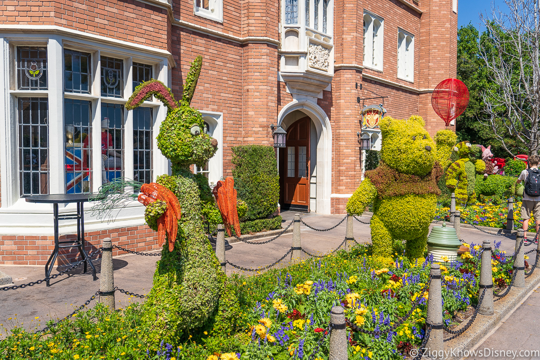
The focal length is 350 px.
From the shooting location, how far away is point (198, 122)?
351cm

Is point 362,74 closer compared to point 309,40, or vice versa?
point 309,40

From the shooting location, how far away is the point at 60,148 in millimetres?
6484

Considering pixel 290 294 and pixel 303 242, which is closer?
pixel 290 294

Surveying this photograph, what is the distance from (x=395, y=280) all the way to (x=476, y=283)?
4.64ft

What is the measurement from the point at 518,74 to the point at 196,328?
2478 centimetres

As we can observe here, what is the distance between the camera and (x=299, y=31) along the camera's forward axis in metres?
11.0

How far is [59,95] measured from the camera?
21.3 feet

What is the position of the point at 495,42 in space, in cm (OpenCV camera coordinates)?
(1045, -638, 1642)

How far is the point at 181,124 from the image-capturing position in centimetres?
338

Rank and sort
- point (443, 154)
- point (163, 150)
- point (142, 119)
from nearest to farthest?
point (163, 150)
point (443, 154)
point (142, 119)

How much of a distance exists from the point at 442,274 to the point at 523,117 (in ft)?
52.2

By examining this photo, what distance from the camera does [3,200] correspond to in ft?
21.2

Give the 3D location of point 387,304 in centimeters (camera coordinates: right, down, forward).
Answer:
(137, 145, 413)

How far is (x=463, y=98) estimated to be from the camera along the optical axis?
1123 centimetres

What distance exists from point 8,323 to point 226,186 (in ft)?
10.3

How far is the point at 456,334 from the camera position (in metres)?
4.04

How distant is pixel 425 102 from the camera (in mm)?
17344

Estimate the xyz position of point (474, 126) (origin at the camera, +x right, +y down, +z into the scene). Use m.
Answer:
(13.29, -3.47, 23.11)

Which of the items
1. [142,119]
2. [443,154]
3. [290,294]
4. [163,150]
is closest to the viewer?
[163,150]

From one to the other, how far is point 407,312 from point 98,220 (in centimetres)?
582

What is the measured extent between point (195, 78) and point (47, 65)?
4638 millimetres

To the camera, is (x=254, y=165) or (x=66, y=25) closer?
(x=66, y=25)
